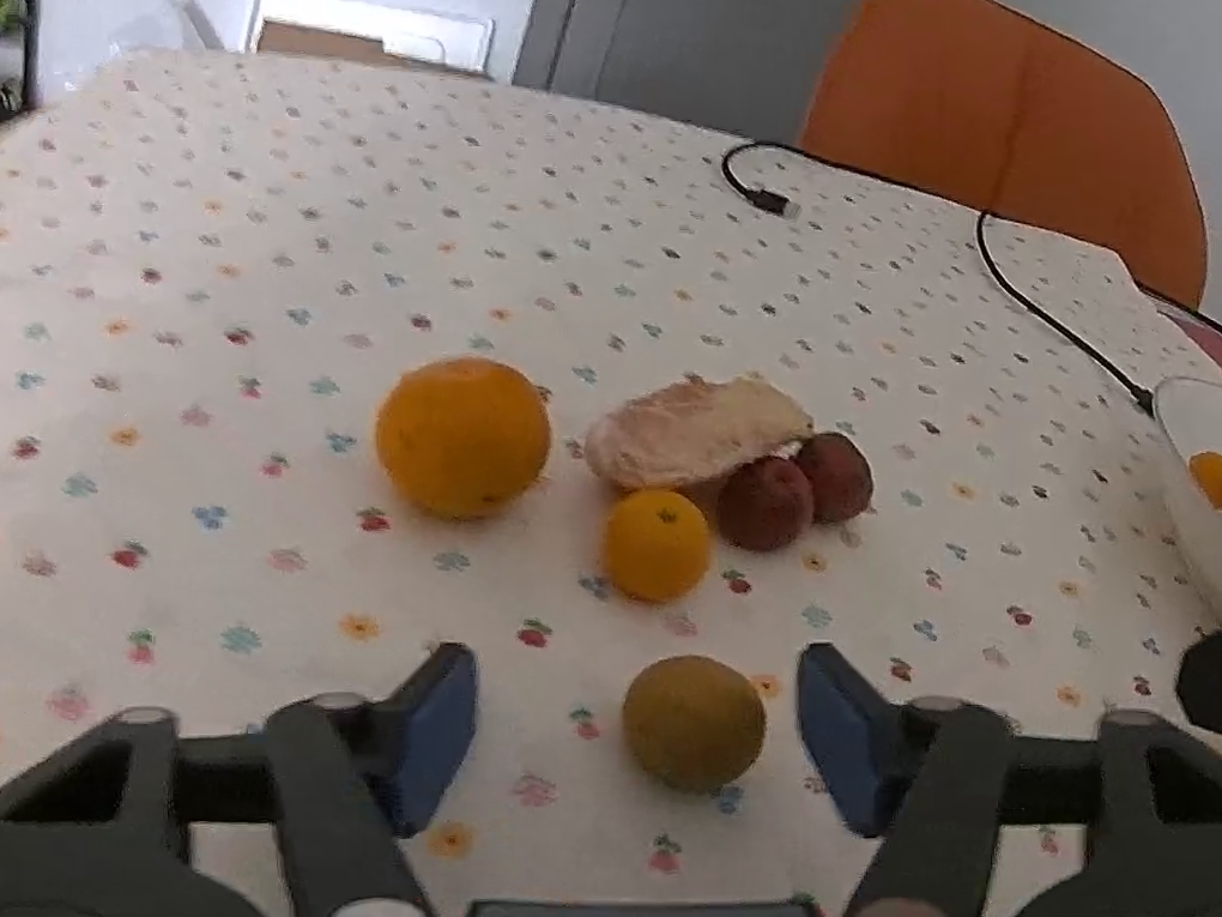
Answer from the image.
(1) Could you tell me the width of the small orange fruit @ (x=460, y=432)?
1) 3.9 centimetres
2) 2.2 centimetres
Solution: 1)
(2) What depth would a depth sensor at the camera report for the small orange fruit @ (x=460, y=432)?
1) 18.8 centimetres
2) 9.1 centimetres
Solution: 1)
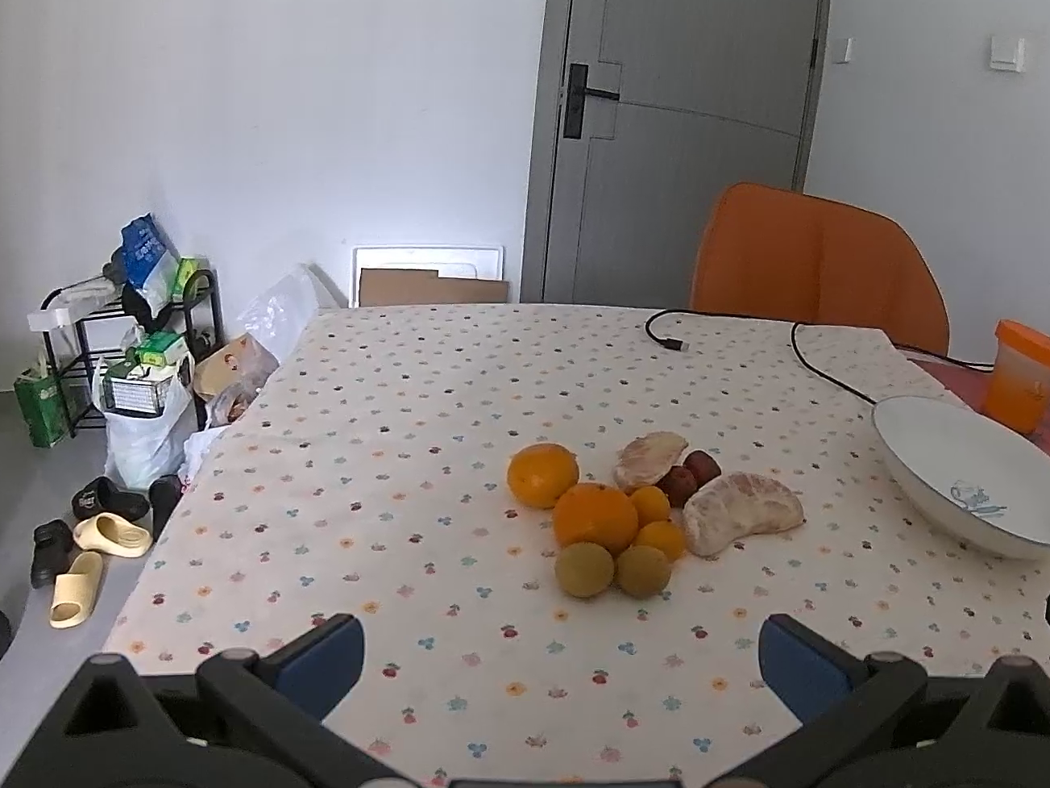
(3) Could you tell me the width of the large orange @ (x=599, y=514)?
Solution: 2.9 centimetres.
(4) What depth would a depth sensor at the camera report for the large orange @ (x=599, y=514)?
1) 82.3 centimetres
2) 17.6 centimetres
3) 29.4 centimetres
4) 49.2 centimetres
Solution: 3)
